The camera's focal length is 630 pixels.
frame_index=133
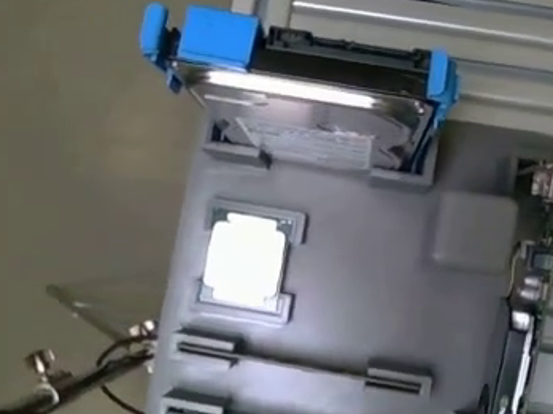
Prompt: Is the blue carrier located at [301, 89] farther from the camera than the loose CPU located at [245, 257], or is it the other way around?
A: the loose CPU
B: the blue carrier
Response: A

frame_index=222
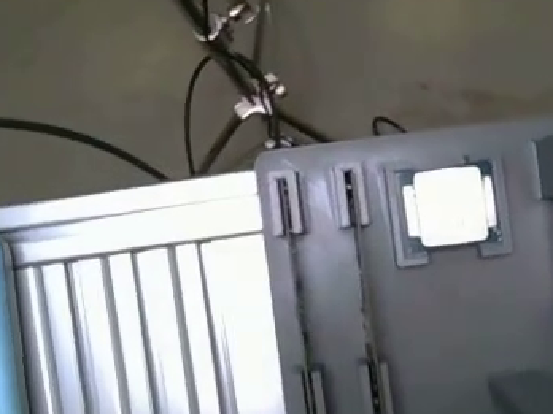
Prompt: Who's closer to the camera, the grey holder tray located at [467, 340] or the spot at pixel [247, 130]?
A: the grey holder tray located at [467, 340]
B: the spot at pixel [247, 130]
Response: A

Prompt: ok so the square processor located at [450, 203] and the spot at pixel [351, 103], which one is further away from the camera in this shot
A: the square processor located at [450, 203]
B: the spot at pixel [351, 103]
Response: B

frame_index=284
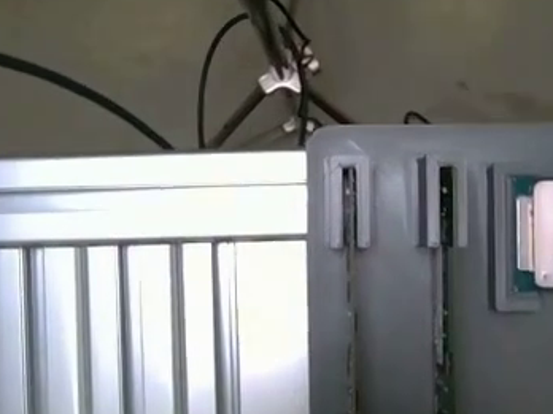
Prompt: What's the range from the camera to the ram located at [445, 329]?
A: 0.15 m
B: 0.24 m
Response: B

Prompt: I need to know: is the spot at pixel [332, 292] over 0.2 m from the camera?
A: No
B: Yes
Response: B

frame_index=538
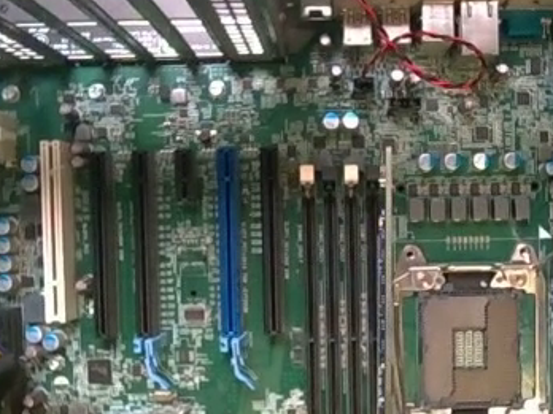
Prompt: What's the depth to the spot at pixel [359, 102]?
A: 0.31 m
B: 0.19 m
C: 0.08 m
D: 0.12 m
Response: A

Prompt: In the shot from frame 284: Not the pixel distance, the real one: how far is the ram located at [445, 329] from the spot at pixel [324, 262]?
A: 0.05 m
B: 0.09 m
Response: A

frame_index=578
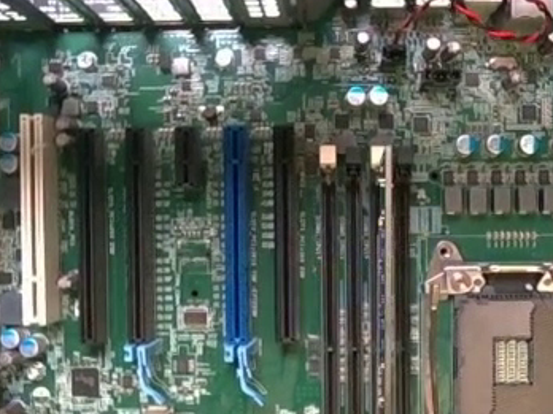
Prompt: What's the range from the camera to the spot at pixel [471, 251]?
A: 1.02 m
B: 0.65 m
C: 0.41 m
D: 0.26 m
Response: D

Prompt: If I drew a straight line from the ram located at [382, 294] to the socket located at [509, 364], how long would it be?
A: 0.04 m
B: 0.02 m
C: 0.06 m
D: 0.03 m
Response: C

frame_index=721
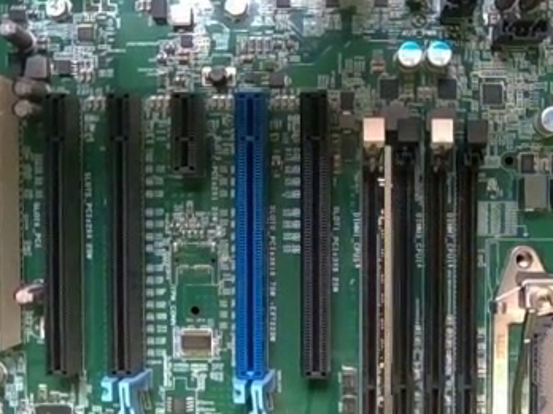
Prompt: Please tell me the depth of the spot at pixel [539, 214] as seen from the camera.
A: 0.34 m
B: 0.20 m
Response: B

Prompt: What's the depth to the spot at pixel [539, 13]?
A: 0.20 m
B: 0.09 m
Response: A

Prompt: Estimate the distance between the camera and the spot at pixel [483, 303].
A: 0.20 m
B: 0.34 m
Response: A

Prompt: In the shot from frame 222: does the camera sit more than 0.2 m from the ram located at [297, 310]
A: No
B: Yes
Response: B

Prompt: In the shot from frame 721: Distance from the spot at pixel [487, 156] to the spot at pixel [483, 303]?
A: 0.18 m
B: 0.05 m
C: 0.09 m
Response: B

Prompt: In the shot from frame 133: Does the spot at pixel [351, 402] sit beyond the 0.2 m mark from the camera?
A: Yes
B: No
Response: A

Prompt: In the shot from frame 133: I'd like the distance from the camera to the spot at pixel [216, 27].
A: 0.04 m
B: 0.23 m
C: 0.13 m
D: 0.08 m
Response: B

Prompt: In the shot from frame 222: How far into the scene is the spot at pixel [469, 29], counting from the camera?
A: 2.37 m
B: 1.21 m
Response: B

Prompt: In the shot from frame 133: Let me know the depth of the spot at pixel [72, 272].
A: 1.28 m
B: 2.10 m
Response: A

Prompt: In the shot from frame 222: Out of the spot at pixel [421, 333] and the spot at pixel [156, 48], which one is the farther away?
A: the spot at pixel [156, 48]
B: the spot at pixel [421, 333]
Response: A

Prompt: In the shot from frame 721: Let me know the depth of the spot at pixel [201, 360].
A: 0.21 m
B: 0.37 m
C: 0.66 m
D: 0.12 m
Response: A

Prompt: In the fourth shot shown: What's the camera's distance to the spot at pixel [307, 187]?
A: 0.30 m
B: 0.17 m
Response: A

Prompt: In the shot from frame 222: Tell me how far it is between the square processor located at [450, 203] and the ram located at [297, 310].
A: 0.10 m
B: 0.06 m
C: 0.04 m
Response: A

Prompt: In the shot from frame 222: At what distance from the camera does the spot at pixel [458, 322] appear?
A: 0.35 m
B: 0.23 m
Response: A

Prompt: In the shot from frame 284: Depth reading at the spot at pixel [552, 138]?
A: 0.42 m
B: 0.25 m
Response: B

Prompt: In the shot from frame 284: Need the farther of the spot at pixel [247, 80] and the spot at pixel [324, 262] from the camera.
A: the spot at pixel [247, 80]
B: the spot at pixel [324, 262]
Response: A

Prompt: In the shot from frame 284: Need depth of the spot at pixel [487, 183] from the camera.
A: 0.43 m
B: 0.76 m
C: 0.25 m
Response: C

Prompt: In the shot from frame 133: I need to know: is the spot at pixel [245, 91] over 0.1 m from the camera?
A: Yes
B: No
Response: A

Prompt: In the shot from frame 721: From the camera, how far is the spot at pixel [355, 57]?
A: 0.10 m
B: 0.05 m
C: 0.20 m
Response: C

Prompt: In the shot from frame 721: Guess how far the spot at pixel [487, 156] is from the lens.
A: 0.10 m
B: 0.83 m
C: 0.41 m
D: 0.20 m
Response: D

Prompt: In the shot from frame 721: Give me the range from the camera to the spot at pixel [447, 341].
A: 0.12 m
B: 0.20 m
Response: B

